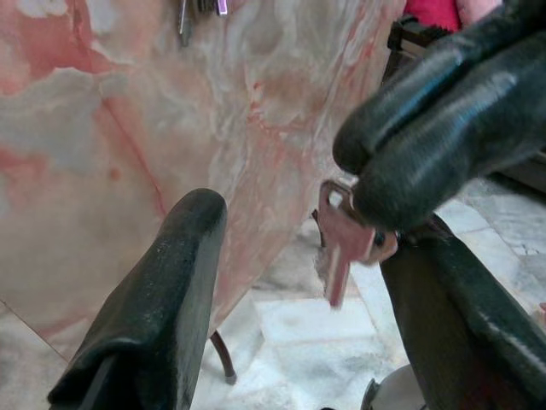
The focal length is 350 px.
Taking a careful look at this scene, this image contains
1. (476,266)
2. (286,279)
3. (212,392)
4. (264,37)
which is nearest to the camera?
(476,266)

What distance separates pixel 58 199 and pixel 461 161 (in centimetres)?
24.1

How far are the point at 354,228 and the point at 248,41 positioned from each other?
12.34 inches

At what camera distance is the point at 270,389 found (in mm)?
806

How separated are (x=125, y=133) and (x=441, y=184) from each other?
240 millimetres

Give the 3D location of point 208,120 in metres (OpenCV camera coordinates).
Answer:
(-0.064, -0.083, 0.338)

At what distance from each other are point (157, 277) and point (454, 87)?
0.238 ft

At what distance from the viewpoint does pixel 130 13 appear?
0.712 feet

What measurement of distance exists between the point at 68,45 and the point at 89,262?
0.534 feet

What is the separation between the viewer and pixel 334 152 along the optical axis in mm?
79

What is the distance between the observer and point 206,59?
29.7 centimetres

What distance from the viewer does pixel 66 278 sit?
263mm

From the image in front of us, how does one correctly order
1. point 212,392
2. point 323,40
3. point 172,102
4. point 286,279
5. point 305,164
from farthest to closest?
point 286,279, point 212,392, point 305,164, point 323,40, point 172,102

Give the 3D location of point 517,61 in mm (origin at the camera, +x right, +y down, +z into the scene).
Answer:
(52, -31, 73)

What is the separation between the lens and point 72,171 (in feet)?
0.75

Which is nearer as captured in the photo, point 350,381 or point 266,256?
point 266,256

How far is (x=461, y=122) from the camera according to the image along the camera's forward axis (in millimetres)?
69

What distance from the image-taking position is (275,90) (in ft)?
1.43

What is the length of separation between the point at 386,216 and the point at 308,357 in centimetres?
87.9

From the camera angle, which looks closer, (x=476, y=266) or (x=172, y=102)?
(x=476, y=266)

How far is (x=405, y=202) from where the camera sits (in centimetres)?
6.5

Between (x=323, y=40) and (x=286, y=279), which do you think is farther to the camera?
(x=286, y=279)

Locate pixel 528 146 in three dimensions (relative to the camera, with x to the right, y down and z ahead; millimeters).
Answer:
(56, -13, 75)
